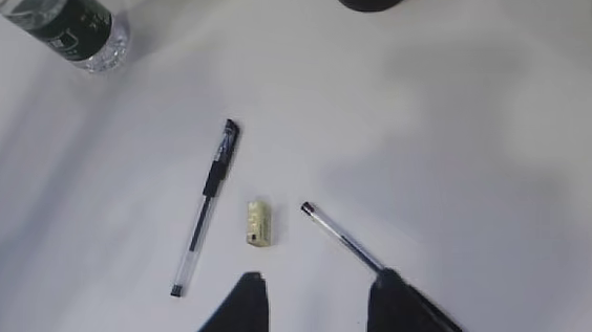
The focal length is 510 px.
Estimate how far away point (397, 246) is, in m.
0.376
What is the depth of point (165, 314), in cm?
41.3
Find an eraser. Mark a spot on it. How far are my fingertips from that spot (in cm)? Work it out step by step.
Where the fingertips would meet: pixel (314, 286), depth ≈ 12.1 cm
Eraser: pixel (259, 223), depth ≈ 39.0 cm
Ahead = object depth - fingertip depth = 39.0 - 12.1 = 26.9 cm
Right of the fingertips ≈ -4.4 cm
Down from the fingertips ≈ 0.9 cm
Straight-line distance = √(ahead² + right² + down²) = √(26.9² + (-4.4)² + 0.9²) = 27.3 cm
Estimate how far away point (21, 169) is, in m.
0.500
